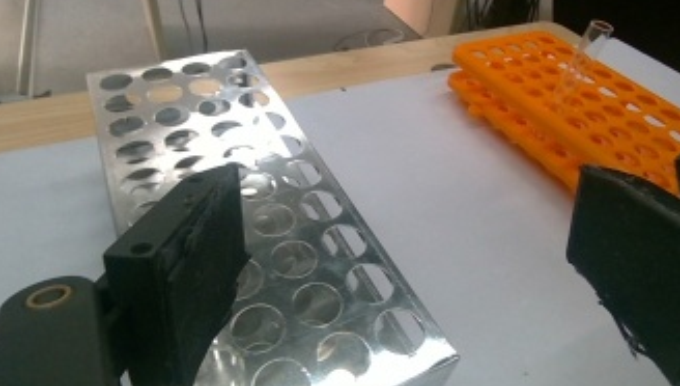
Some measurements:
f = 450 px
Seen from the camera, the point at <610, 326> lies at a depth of 0.26 metres.
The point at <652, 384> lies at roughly 0.24 metres from the camera.
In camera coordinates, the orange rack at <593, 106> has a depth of 0.34 metres.
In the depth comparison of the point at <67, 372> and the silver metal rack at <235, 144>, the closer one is the point at <67, 372>.
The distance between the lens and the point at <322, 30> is 2.03 metres.
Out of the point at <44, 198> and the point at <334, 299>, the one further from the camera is the point at <44, 198>.
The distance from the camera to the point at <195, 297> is 0.08 metres.
